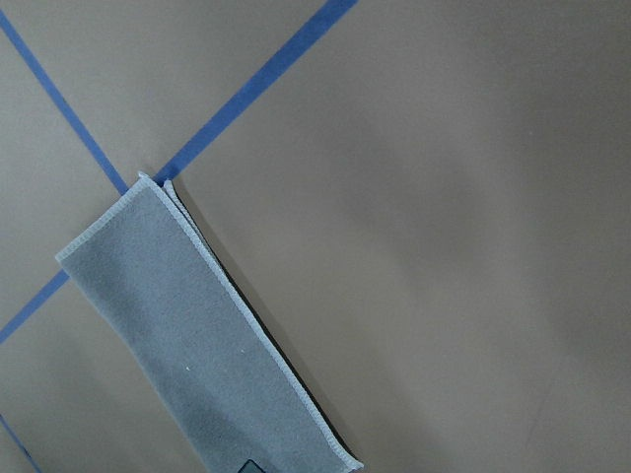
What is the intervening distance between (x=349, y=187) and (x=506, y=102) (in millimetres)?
86

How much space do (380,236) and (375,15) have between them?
109 millimetres

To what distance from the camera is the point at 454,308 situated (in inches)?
9.60

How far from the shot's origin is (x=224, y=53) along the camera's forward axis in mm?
250

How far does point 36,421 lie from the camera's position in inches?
19.16

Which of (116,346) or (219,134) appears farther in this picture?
(116,346)

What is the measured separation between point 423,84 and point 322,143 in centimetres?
6.0

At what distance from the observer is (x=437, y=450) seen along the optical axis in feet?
0.910

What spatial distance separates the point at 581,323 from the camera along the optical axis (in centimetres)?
21.9

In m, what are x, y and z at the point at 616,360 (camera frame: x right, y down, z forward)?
(0.145, 0.060, 0.218)

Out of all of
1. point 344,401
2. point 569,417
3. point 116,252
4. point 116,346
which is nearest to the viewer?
point 569,417

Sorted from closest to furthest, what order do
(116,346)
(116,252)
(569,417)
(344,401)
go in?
(569,417)
(344,401)
(116,252)
(116,346)

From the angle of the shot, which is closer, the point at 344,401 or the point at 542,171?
the point at 542,171

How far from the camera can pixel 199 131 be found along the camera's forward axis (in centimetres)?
27.4

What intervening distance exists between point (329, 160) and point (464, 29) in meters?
0.089

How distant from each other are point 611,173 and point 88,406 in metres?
0.459

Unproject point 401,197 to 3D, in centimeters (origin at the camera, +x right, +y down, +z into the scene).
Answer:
(4.5, -1.9, 23.5)

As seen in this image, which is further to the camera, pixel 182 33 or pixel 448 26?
pixel 182 33

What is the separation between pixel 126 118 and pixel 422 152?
0.192 metres

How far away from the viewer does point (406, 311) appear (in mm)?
256

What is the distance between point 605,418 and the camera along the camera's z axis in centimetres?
22.9

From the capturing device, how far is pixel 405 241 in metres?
0.243

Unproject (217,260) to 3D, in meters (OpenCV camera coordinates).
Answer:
(-0.065, 0.017, 0.303)
